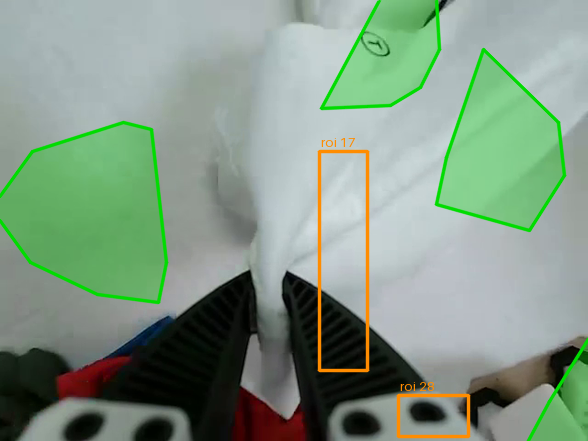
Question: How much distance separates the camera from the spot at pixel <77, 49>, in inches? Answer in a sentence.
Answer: From where the picture was taken, the spot at pixel <77, 49> is about 8.0 inches away.

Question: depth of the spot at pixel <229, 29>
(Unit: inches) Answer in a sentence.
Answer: By my estimate, the spot at pixel <229, 29> is 7.6 inches from the camera.

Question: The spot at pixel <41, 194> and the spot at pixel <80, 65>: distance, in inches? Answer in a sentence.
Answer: The estimated distance from the spot at pixel <80, 65> to the spot at pixel <41, 194> is 3.0 inches.

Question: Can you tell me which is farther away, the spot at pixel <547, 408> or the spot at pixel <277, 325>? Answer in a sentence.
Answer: In terms of distance to the camera, between the spot at pixel <547, 408> and the spot at pixel <277, 325> the larger belongs to the spot at pixel <547, 408>.

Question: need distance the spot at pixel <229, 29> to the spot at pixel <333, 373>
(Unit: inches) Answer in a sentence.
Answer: The straight-line distance between the spot at pixel <229, 29> and the spot at pixel <333, 373> is 6.5 inches.

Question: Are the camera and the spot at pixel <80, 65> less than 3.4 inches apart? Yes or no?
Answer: No.

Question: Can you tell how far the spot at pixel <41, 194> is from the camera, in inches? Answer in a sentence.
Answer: From the lens, the spot at pixel <41, 194> is about 9.2 inches away.

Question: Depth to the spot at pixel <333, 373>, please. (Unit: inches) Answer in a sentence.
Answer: From the viewpoint of this photo, the spot at pixel <333, 373> is 3.5 inches away.

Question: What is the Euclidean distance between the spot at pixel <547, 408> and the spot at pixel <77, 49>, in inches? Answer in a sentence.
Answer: Between the spot at pixel <547, 408> and the spot at pixel <77, 49>, the distance is 11.9 inches.

